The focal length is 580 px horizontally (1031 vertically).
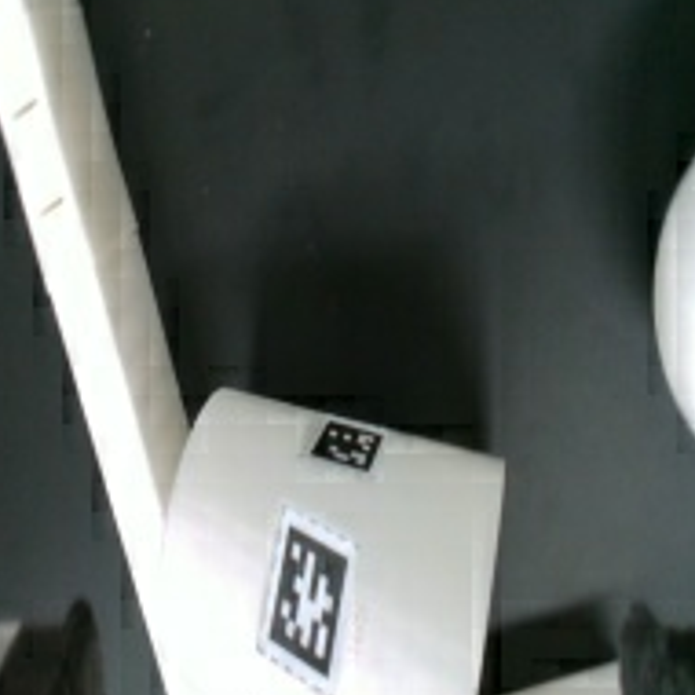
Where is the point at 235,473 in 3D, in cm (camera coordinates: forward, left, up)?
(18.6, 3.6, -2.3)

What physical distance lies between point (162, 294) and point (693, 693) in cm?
20.3

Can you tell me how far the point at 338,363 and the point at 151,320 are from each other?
0.246ft

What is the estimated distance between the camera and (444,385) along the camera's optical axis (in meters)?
0.22

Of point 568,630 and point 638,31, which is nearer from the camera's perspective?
point 638,31

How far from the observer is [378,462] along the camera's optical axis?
185mm

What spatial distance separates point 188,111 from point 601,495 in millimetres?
174

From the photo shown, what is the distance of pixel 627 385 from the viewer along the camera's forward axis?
209 mm

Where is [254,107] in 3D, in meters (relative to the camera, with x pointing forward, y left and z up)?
(0.212, 0.034, 0.050)

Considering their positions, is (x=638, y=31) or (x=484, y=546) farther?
(x=638, y=31)

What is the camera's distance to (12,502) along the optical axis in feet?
0.88

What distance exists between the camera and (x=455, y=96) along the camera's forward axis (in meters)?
0.20

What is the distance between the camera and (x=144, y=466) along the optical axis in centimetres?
21.4

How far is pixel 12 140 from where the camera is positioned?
19.8cm

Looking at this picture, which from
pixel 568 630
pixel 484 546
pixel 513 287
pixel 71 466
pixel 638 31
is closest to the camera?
pixel 484 546

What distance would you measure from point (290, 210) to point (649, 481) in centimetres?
14.3

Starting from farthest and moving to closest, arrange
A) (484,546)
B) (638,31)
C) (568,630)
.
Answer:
1. (568,630)
2. (638,31)
3. (484,546)

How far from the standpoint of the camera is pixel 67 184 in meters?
0.20

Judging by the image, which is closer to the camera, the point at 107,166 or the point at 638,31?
the point at 638,31

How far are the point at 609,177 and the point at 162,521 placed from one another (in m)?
0.17

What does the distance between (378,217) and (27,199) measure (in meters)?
0.12

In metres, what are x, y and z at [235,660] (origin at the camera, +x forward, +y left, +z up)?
(0.177, 0.034, -0.054)

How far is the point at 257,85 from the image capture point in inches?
8.28
